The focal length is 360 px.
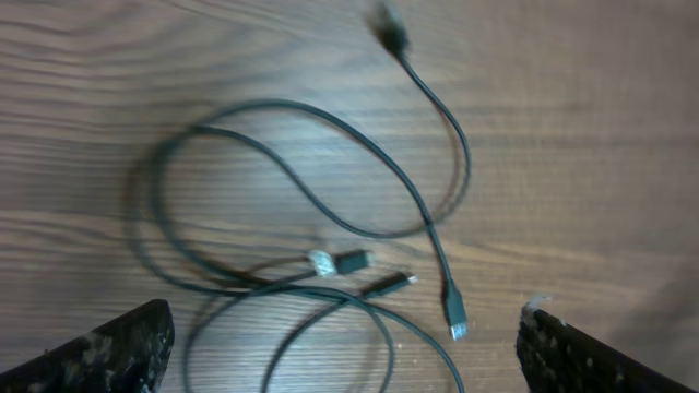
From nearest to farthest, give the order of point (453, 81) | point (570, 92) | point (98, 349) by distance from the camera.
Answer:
1. point (98, 349)
2. point (453, 81)
3. point (570, 92)

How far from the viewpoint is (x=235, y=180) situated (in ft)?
0.723

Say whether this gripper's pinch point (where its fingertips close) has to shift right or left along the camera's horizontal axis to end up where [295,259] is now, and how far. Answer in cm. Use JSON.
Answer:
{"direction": "left", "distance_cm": 3.6}

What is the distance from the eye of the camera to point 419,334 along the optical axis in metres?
0.271

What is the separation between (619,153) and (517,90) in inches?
4.84

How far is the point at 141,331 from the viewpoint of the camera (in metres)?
0.081

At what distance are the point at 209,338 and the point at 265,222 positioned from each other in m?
0.083

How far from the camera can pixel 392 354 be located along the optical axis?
26.7 centimetres

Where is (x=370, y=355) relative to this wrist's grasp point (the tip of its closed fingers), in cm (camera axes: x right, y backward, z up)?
(1.6, -16.6, -8.3)

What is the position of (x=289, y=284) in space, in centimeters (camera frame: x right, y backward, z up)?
(-4.1, -23.8, -5.8)

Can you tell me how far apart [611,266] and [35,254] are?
0.434 m

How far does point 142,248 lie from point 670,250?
455 millimetres

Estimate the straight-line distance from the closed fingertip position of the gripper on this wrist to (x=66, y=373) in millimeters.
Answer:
59

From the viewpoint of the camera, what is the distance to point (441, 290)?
273mm

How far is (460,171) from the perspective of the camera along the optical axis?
0.871ft

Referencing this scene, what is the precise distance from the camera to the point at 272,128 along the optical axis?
0.733ft

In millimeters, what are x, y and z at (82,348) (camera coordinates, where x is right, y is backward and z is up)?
(-50, -66, -28)

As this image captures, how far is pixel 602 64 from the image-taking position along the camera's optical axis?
0.293 meters

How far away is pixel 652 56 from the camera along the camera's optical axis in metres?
0.307

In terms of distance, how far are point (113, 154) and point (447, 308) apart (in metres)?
0.247

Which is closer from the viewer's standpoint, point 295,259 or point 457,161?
point 295,259

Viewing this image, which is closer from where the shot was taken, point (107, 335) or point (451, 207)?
point (107, 335)

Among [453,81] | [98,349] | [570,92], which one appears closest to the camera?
[98,349]

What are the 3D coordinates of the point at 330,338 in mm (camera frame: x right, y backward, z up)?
(-14, -251, -100)

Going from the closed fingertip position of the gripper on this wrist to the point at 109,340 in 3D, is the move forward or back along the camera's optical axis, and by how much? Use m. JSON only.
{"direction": "back", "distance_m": 0.024}

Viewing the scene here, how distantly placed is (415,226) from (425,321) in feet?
0.248

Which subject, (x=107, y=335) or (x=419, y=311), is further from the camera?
(x=419, y=311)
